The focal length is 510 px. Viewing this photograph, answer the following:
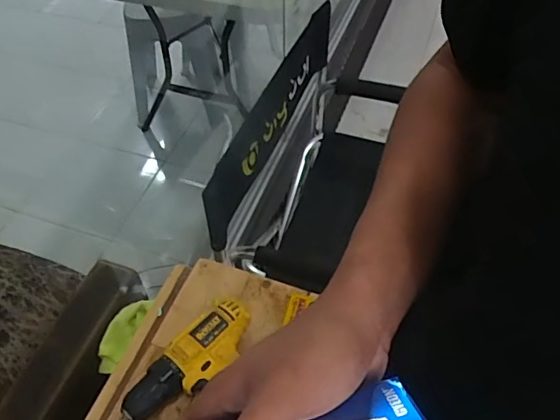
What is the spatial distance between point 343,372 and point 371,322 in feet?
0.110

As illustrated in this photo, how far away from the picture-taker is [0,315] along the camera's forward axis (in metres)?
1.161

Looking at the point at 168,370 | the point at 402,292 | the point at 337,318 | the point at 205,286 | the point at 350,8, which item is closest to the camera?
the point at 337,318

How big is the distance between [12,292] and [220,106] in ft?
2.888

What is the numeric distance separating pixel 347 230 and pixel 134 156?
1.173 metres

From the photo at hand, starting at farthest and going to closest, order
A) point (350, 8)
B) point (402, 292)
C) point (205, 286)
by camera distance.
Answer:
1. point (350, 8)
2. point (205, 286)
3. point (402, 292)

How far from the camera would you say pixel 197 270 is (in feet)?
2.433

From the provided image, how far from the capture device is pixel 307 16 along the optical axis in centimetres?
257.7

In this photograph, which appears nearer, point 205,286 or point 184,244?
point 205,286

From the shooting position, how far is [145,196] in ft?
5.662

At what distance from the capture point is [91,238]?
5.505 ft

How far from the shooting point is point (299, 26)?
2.529 metres

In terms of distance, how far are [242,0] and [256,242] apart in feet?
2.072

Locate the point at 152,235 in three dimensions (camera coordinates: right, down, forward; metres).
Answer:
(-0.424, 0.085, 1.672)

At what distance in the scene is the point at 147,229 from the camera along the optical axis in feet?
5.492

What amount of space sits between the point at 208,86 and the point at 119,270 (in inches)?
45.21

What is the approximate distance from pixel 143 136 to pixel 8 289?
3.589ft

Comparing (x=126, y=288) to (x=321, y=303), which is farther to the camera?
(x=126, y=288)

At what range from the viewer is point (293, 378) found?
0.238 metres

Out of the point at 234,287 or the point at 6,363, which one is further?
the point at 6,363

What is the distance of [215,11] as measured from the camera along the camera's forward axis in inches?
53.09

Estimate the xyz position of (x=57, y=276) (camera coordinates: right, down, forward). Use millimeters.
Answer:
(-548, 164, 1227)

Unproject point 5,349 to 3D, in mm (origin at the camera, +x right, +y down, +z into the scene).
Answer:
(-611, 311, 1107)
